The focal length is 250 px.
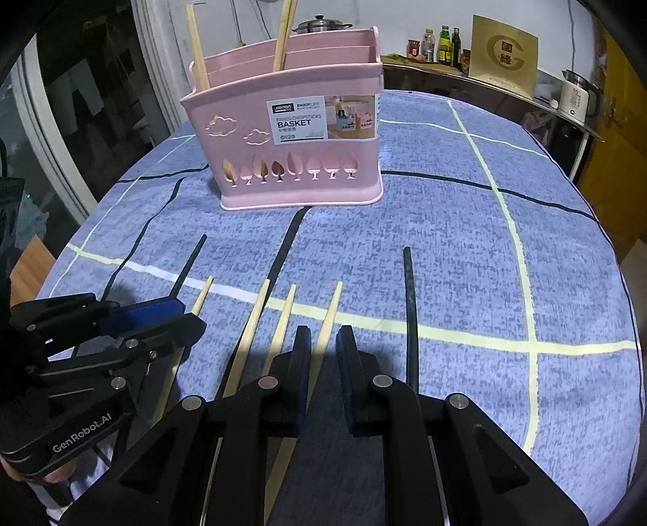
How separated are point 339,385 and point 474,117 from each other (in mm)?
464

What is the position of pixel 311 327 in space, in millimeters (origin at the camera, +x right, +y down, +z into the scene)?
(-6, 30, 132)

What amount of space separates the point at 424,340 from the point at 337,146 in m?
0.136

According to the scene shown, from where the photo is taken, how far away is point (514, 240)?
14.7cm

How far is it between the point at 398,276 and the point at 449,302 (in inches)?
1.36

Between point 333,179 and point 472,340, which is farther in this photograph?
point 333,179

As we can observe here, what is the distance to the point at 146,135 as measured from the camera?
172.5 cm

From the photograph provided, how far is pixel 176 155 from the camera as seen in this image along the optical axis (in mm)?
330

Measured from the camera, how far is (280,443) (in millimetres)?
96

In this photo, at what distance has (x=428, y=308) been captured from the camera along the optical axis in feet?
0.423

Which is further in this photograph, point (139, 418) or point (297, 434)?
point (139, 418)

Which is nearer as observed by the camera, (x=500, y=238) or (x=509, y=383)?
(x=509, y=383)

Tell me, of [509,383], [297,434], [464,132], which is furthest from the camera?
[464,132]

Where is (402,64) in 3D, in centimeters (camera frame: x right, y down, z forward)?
(32.2, -82.6, 69.7)

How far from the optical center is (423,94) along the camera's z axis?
0.365 meters

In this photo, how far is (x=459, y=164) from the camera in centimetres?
21.7

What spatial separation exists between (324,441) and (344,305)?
74 mm

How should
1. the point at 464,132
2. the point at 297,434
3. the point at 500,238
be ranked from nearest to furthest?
1. the point at 297,434
2. the point at 500,238
3. the point at 464,132

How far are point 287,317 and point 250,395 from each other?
0.068 metres

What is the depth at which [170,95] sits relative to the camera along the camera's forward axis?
2.505ft

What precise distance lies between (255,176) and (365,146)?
0.089 metres

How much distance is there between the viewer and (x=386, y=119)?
0.302 metres

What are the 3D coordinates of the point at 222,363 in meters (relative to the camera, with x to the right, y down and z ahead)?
(-0.055, 0.051, 0.124)
